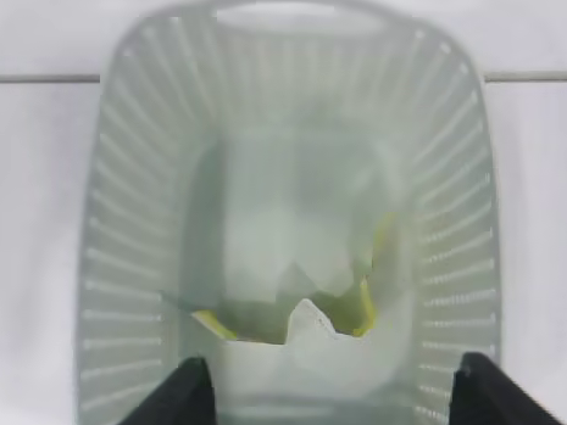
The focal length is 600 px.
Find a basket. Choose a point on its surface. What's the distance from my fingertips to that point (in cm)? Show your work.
Where the fingertips would meet: pixel (329, 372), depth ≈ 12.1 cm
Basket: pixel (128, 283), depth ≈ 26.2 cm
Ahead = object depth - fingertip depth = 26.2 - 12.1 = 14.1 cm
Right of the fingertips ≈ -8.9 cm
Down from the fingertips ≈ -1.0 cm
Straight-line distance = √(ahead² + right² + down²) = √(14.1² + (-8.9)² + (-1.0)²) = 16.7 cm
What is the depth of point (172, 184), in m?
0.299
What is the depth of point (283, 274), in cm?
30.6
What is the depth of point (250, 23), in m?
0.242
